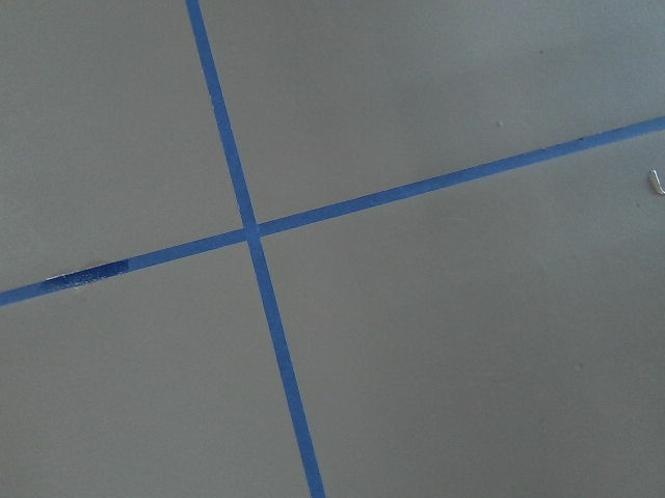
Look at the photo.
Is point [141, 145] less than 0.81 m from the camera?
yes
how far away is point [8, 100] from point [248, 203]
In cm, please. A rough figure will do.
20 cm
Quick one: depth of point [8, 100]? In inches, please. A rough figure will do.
15 in
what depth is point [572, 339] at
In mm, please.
358 mm
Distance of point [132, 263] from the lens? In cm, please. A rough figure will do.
36 cm
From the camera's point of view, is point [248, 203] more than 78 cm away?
no
